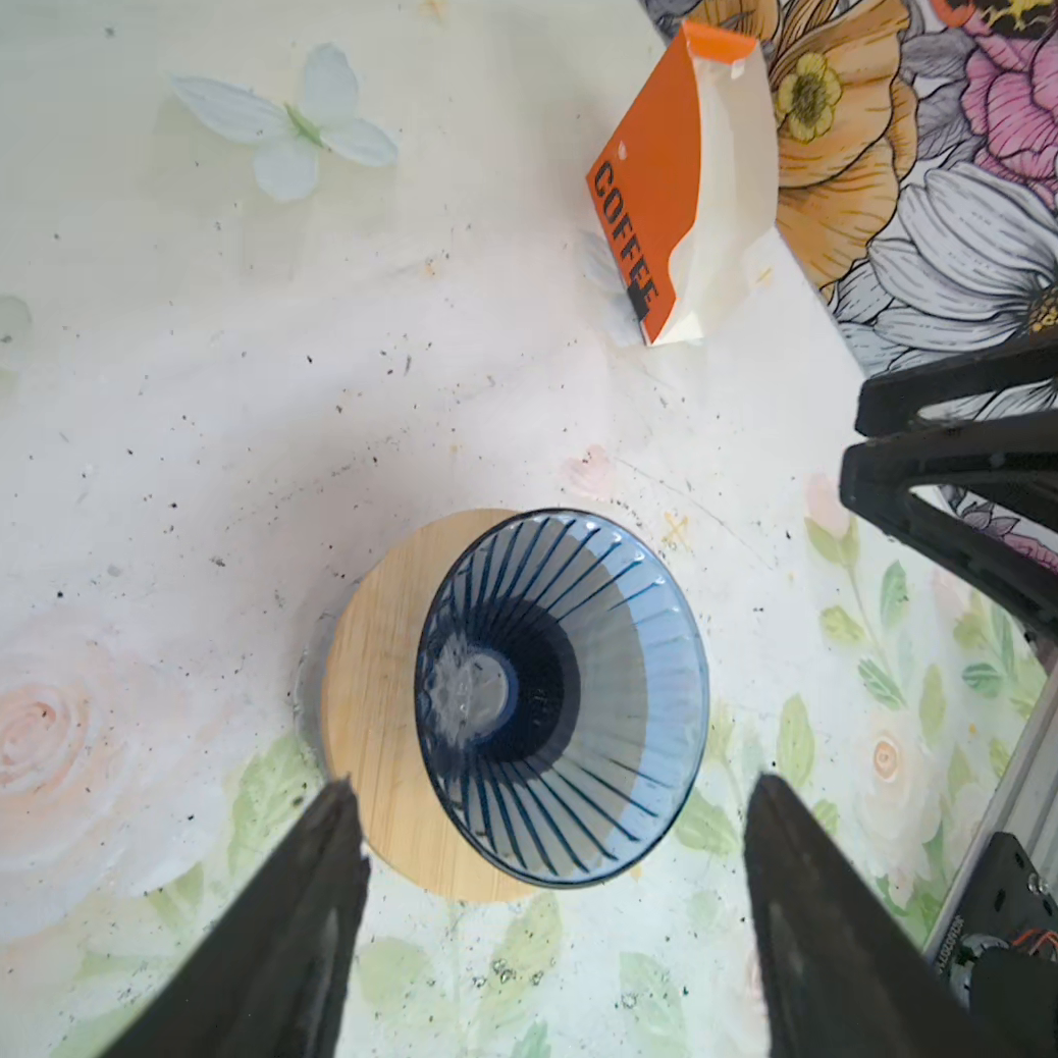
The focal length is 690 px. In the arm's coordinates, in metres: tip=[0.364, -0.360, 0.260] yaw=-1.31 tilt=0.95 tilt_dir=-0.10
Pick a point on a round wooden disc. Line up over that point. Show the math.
Round wooden disc: pixel (414, 837)
Spot straight below the gripper: (295, 773)
Error right in the picture ≈ 0.023 m
Error up in the picture ≈ -0.014 m
Picture right, in the arm's axes = (cos(yaw), sin(yaw)) = (cos(-1.31), sin(-1.31)) = (0.258, -0.966)
Picture up, in the arm's axes = (-sin(yaw), cos(yaw)) = (0.966, 0.258)
Move = error right · picture right + error up · picture up = 0.023 · (0.258, -0.966) + (-0.014) · (0.966, 0.258) = (-0.008, -0.026) m
New position = tip + move = (0.364, -0.360) + (-0.008, -0.026) = (0.356, -0.386) m
Length of the move = √((-0.008)² + (-0.026)²) = 0.027 m
Lined up already (within 0.02 m)? 0.027 ≥ 0.02, so no
